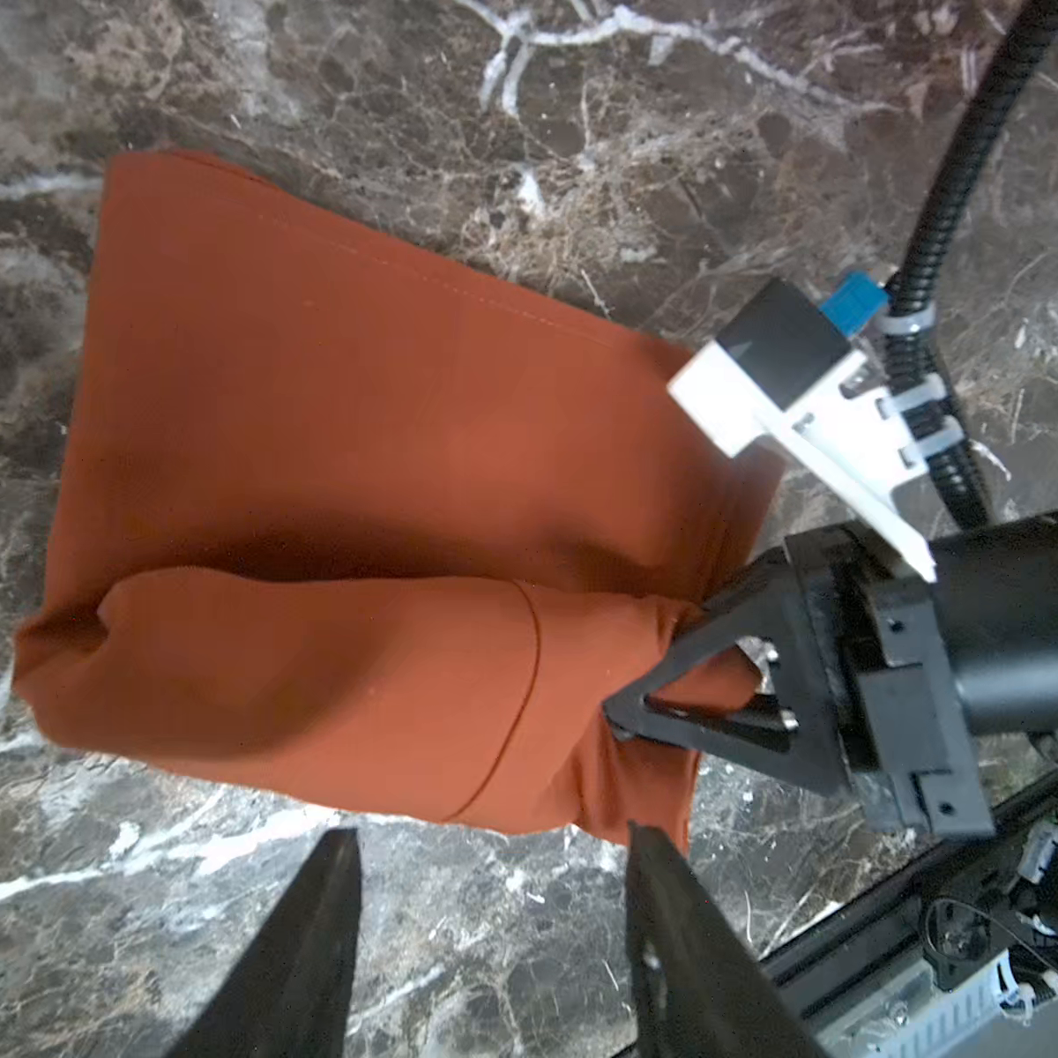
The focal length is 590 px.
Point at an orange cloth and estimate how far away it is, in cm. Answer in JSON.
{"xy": [402, 519], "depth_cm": 20.1}
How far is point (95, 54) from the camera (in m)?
0.160
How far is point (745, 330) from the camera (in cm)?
17.7
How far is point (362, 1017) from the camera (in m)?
0.224
